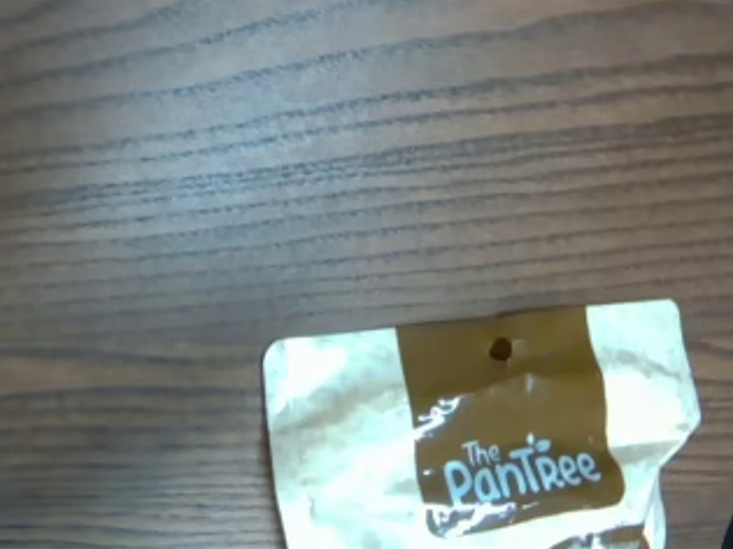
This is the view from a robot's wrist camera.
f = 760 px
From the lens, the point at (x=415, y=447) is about 0.237 meters away.
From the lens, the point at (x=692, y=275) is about 0.286 meters away.
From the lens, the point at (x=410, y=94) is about 0.238 meters away.
